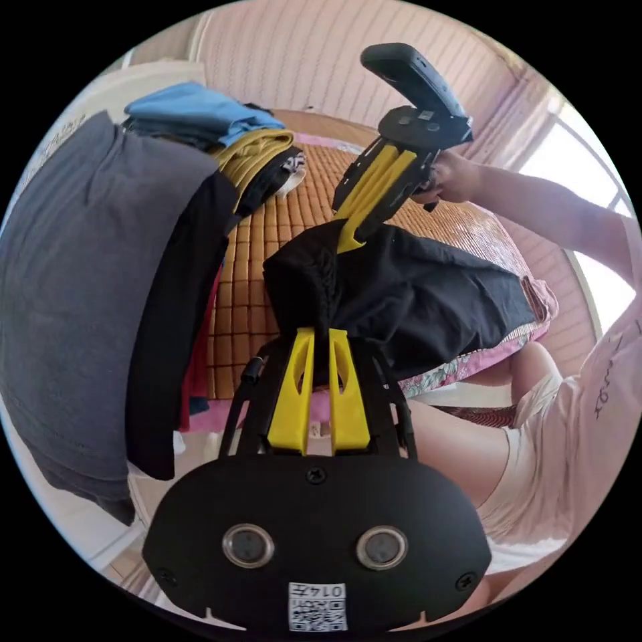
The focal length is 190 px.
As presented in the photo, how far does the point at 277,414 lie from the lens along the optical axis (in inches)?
2.70

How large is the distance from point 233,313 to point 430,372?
1.123ft

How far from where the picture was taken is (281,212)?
33.8 cm

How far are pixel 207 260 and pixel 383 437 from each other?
0.19m

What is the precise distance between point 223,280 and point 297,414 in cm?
25.6

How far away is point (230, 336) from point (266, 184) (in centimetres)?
27.3

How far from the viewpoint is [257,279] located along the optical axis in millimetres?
271

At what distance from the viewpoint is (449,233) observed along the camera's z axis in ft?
1.71

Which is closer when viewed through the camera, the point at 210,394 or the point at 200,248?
the point at 200,248

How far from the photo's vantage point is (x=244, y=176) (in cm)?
22.9

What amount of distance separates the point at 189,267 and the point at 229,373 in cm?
14.1

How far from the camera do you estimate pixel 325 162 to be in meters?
0.48

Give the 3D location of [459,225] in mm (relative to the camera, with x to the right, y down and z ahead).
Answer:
(558, -414, 580)

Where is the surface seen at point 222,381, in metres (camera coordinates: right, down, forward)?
(-0.127, 0.068, 0.212)

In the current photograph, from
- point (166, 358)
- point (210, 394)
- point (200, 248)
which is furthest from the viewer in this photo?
point (210, 394)

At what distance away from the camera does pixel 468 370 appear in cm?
35.0

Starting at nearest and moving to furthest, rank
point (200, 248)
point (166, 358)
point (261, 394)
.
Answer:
point (261, 394) → point (166, 358) → point (200, 248)

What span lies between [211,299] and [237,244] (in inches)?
5.38

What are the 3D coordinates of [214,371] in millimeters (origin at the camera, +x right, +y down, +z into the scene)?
(-139, 56, 213)

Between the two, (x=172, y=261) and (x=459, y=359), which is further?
(x=459, y=359)

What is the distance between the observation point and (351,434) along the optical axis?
0.205 feet

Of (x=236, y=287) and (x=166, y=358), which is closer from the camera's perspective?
(x=166, y=358)

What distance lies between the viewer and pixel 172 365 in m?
0.11
